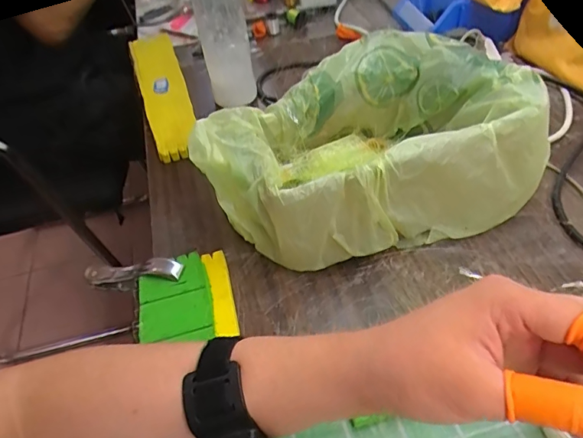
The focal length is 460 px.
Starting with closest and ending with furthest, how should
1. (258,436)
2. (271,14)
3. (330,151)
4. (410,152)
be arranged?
(258,436) → (410,152) → (330,151) → (271,14)

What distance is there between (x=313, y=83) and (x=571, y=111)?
0.347 metres

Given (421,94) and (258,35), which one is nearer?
(421,94)

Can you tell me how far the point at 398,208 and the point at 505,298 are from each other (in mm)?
197

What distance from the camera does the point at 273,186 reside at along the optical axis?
38.7 cm

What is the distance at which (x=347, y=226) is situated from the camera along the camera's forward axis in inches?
16.14

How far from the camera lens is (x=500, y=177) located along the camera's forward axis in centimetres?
41.6

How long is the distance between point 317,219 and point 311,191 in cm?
2.8

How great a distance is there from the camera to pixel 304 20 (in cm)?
87.5

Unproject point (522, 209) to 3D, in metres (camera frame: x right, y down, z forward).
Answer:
(0.237, -0.010, 0.469)

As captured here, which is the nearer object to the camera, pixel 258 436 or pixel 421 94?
pixel 258 436

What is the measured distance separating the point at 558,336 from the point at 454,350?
4.8cm

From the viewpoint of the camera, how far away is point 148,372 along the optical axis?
0.286 m

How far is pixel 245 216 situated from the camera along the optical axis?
1.441 feet

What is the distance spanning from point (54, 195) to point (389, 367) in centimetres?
92.2

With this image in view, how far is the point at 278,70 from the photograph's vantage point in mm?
746

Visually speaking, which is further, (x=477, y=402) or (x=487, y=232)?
(x=487, y=232)

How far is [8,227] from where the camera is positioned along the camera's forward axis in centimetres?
106.2

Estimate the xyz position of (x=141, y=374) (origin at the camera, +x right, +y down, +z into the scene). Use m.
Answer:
(-0.094, 0.097, 0.286)

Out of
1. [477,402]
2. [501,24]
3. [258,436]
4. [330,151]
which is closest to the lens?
[477,402]

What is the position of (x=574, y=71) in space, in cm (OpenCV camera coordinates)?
(38.2, -19.8, 61.6)

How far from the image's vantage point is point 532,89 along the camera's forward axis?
0.410m

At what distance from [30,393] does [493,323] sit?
0.276m
